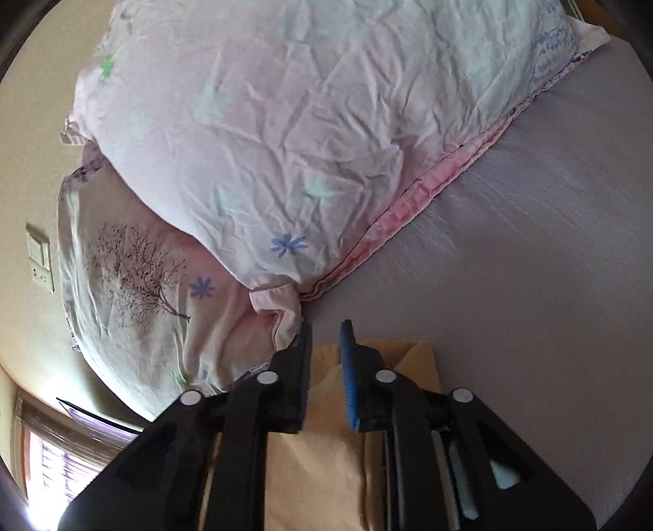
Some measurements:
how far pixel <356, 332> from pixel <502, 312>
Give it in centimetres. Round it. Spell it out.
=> eleven centimetres
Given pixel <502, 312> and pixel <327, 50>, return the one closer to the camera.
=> pixel <327, 50>
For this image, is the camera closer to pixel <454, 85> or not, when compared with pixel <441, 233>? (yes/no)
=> yes
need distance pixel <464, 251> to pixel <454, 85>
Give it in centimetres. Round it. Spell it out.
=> ten centimetres
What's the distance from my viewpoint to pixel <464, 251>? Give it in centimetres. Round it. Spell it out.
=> fourteen centimetres
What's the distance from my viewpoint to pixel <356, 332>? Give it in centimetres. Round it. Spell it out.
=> nineteen centimetres
